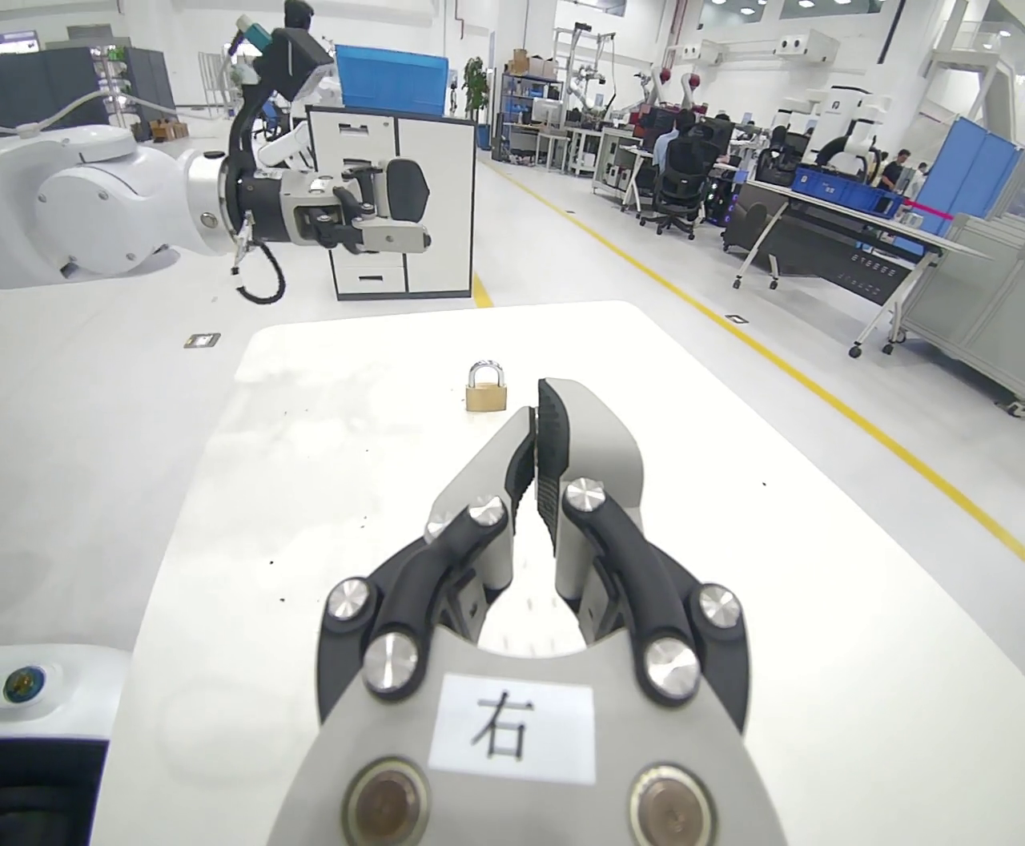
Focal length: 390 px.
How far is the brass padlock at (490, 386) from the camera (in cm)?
42.0
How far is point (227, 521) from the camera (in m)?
0.298
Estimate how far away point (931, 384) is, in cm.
193.6
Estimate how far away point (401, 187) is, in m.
0.356
